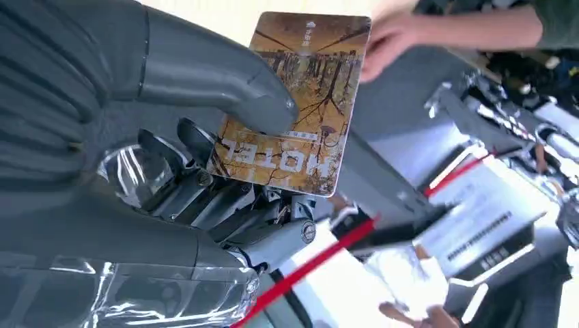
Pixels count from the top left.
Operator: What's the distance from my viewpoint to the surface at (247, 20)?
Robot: about 0.33m
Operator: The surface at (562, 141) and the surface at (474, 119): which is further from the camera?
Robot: the surface at (474, 119)
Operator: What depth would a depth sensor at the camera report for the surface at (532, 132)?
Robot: about 1.75m
